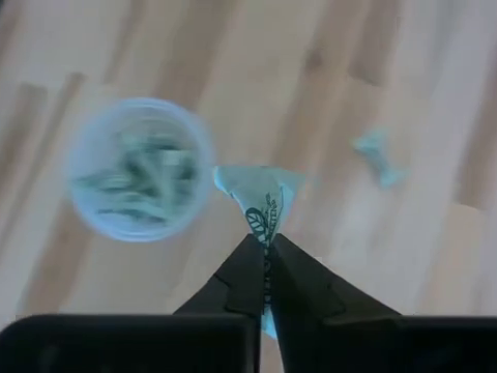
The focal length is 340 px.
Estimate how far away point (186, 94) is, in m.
0.34
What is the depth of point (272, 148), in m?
0.33
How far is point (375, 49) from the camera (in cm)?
34.0
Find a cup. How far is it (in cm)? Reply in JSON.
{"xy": [141, 169], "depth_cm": 27.1}
